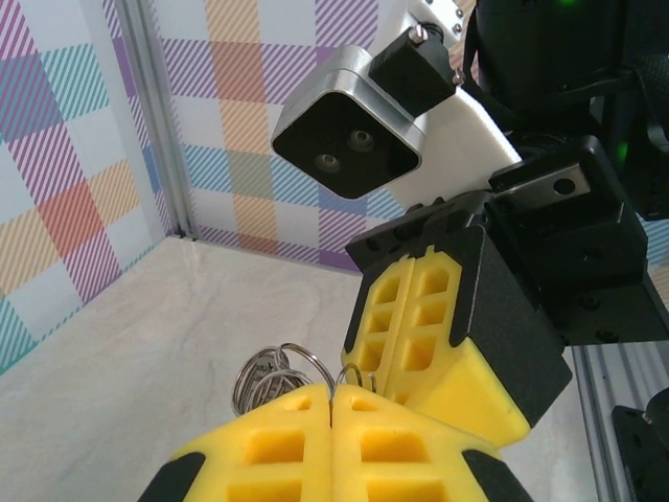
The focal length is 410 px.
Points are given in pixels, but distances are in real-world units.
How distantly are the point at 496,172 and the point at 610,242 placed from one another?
43 millimetres

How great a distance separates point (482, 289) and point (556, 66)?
10.9 centimetres

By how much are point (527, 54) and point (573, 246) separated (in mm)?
84

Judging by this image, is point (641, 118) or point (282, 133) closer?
point (282, 133)

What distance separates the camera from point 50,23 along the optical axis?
1.733 feet

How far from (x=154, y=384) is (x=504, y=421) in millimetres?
503

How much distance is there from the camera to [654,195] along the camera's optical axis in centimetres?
17.9

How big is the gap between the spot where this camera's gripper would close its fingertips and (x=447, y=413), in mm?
32

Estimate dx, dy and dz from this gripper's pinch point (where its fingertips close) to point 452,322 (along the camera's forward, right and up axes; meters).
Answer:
(0.017, 0.032, 0.016)

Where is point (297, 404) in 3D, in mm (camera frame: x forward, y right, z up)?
(81, -6, -30)

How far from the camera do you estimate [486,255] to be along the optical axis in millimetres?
116

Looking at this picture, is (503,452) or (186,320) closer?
(503,452)

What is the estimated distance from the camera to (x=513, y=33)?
162 millimetres

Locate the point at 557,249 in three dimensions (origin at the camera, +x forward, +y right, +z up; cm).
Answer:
(13.3, 7.5, 0.1)

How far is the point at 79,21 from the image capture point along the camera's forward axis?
0.566 meters

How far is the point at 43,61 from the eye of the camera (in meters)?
0.528

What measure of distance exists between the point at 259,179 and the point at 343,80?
0.641 m

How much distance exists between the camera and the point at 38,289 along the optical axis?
57.7 centimetres

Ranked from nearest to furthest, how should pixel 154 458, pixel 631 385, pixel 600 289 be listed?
pixel 600 289, pixel 154 458, pixel 631 385

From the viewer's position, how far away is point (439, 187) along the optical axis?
0.161m

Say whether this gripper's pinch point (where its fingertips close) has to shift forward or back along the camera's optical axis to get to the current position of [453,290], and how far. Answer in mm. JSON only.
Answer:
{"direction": "forward", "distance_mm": 23}

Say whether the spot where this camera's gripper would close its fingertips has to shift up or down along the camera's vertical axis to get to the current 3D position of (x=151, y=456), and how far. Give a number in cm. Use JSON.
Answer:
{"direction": "down", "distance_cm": 18.5}

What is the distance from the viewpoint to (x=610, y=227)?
12.1 centimetres

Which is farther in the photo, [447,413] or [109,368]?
[109,368]

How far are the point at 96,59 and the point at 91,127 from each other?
99 mm

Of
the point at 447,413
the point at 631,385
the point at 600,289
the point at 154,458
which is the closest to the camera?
the point at 447,413

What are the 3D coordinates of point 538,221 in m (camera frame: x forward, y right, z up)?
(0.137, 0.071, 0.010)
